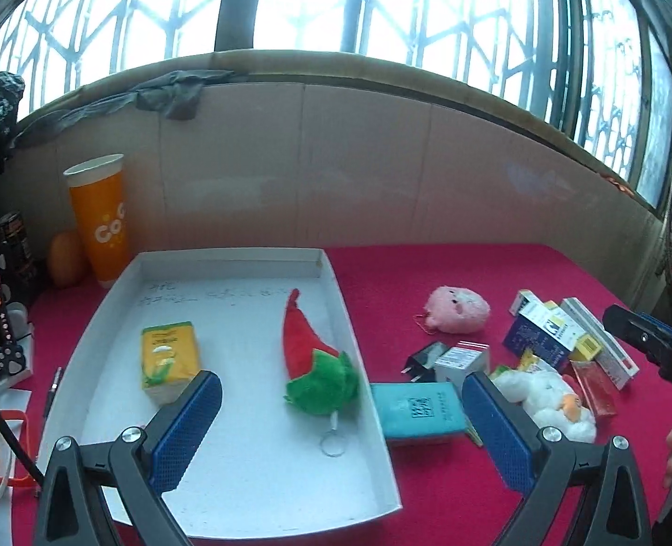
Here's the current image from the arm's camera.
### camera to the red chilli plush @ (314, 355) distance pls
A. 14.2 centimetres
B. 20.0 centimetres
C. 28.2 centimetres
B.

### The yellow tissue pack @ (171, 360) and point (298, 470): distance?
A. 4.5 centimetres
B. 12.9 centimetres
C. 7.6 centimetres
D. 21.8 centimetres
B.

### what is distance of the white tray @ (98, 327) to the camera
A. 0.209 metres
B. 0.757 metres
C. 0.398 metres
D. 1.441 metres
A.

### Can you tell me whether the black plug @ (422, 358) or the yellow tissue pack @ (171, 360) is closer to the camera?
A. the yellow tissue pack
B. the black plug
A.

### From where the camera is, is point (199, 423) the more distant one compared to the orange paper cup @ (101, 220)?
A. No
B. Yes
A.

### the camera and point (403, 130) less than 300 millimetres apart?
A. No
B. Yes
A.

